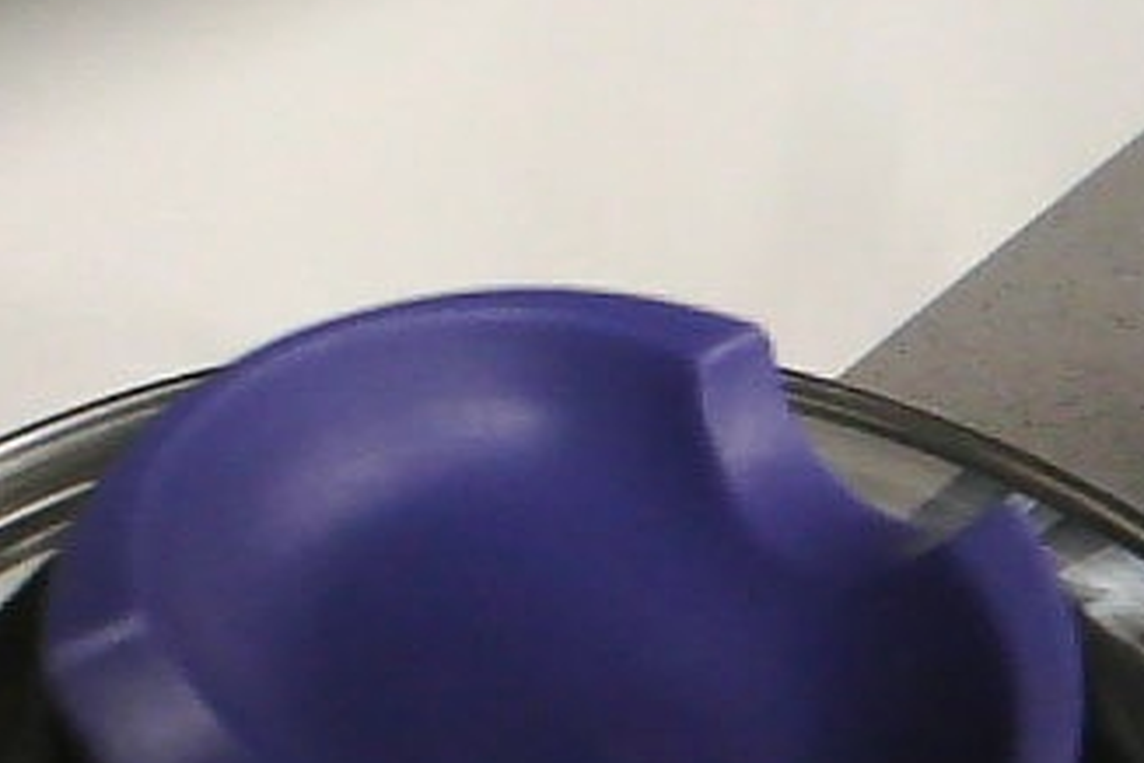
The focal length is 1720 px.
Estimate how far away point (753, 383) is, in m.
0.12
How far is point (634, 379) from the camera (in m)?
0.12
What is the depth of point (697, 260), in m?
0.57
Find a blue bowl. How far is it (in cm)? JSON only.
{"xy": [526, 722], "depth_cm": 10.6}
